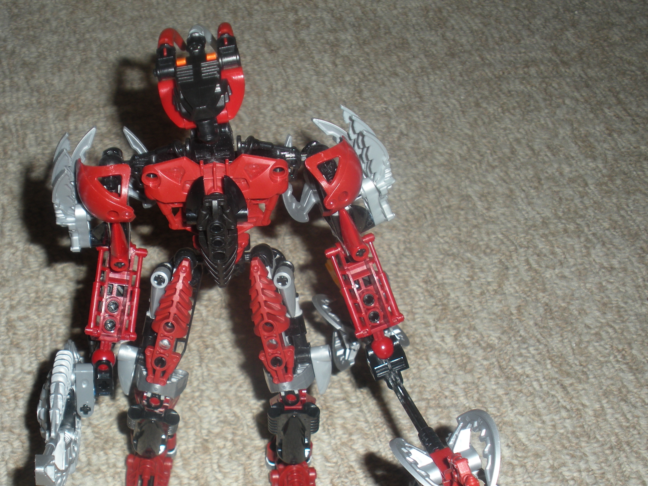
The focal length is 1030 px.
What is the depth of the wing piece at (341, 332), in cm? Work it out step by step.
Edges: (321, 293), (346, 369)
Physical span ≈ 3.9 cm
Span in pixels = √((346 − 321)² + (369 − 293)²) = 80 px
Distance from the camera = focal length × physical span / span in pixels = 1030 × 3.9 / 80 = 50.2 cm
